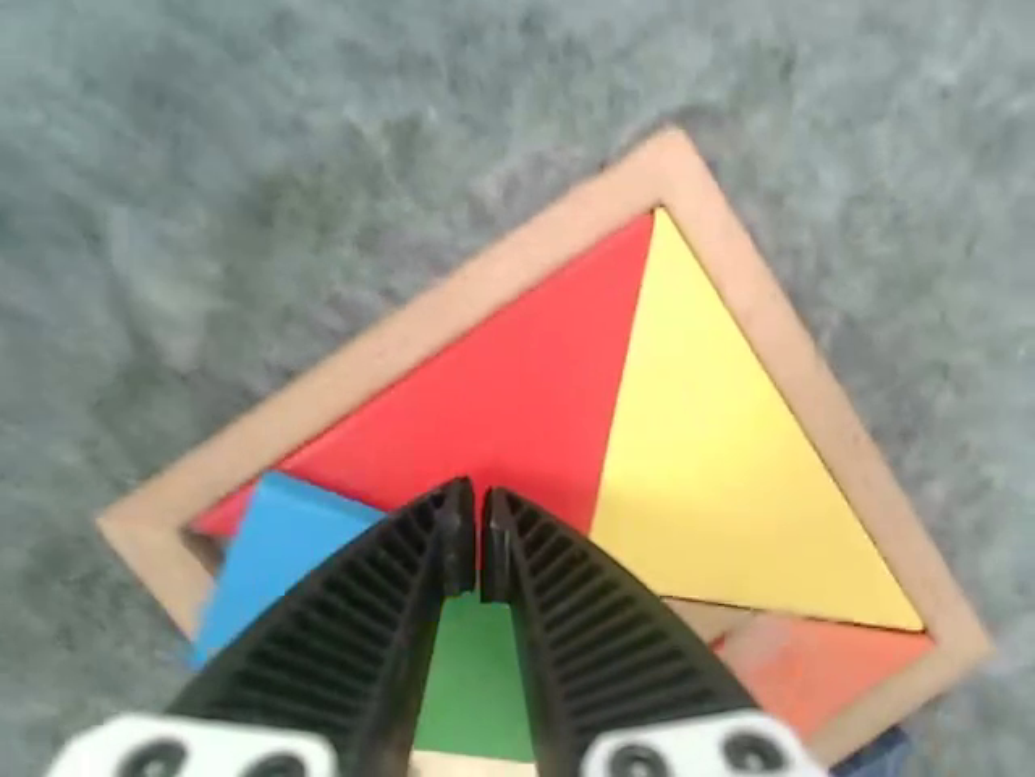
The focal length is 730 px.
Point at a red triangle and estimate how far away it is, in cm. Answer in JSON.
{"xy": [508, 408], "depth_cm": 12.9}
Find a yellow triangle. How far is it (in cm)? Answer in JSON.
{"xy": [720, 505], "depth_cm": 13.6}
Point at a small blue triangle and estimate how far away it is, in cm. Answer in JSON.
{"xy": [296, 522], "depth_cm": 12.2}
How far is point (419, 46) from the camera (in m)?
0.13
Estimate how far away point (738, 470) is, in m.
0.14
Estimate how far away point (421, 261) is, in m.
0.13
